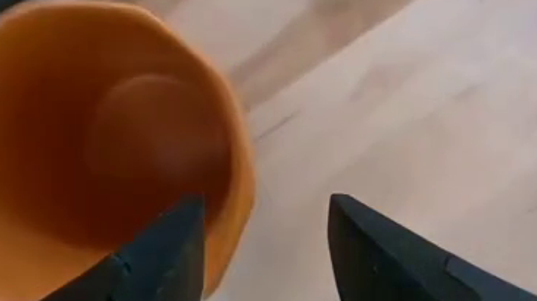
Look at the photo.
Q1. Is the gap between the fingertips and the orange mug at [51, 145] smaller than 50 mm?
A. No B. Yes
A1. A

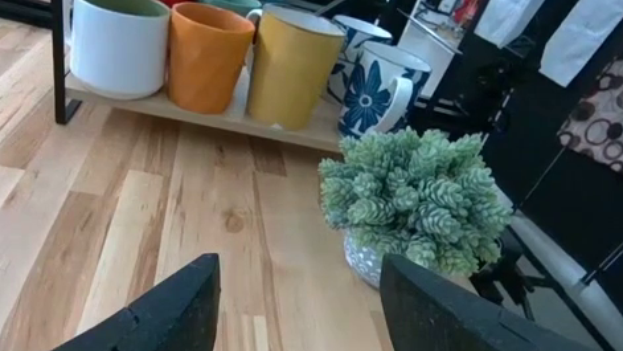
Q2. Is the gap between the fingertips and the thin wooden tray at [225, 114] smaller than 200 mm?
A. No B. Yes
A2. A

